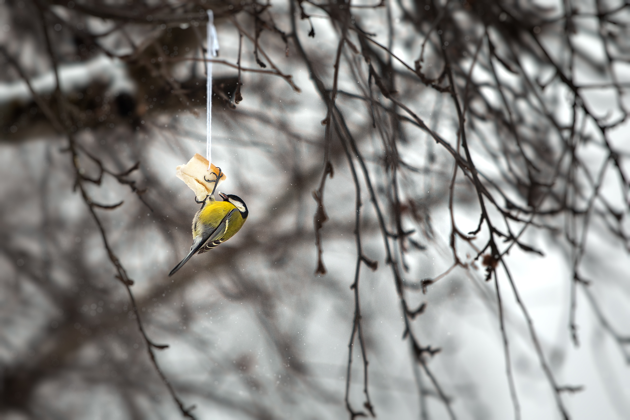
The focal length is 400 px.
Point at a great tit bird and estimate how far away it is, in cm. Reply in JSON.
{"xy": [215, 223], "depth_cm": 47.8}
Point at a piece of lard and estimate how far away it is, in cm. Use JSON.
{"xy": [199, 175], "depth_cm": 48.9}
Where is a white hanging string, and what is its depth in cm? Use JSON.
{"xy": [209, 83], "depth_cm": 53.2}
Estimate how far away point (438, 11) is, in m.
0.650
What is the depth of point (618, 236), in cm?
71.7
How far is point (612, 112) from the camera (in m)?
0.727
